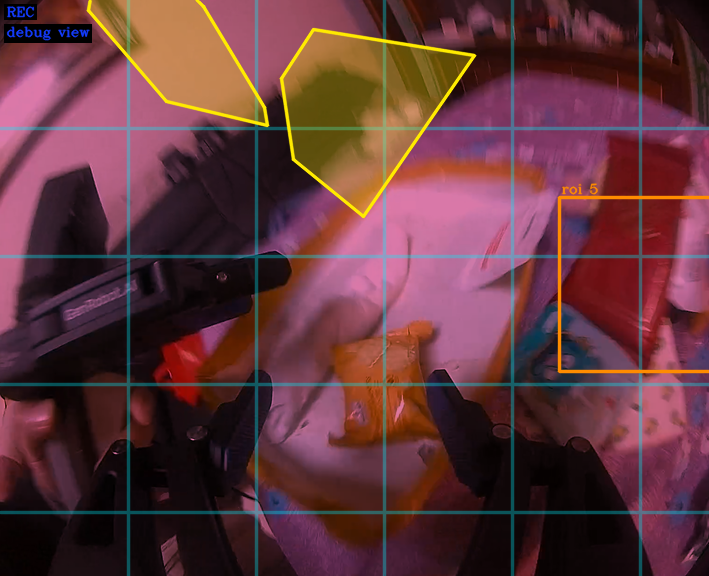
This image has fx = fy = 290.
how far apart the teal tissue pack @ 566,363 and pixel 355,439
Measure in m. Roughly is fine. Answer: 0.12 m
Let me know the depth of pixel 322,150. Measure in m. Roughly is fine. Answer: 1.14 m
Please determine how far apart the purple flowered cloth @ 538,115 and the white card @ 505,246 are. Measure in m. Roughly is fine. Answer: 0.39 m
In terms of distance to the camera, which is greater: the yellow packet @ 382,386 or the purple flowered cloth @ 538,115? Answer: the purple flowered cloth
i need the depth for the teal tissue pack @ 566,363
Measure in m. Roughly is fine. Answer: 0.12 m
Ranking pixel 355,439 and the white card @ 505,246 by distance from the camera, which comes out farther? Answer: the white card @ 505,246
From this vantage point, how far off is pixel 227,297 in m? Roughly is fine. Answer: 0.12 m
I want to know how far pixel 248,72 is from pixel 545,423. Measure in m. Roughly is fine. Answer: 1.58 m
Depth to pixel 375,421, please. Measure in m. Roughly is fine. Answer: 0.14 m
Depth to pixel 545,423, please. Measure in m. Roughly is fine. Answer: 0.11 m
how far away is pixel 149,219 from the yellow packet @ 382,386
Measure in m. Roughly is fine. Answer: 1.18 m
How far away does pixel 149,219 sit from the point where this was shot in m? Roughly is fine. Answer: 0.91 m
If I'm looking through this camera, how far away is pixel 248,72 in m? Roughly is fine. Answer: 1.04 m
